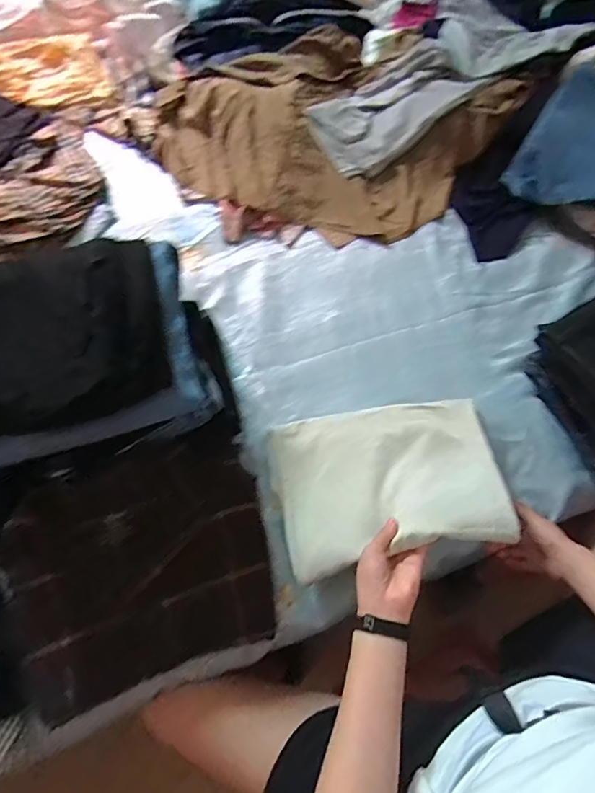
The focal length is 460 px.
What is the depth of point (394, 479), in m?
0.574
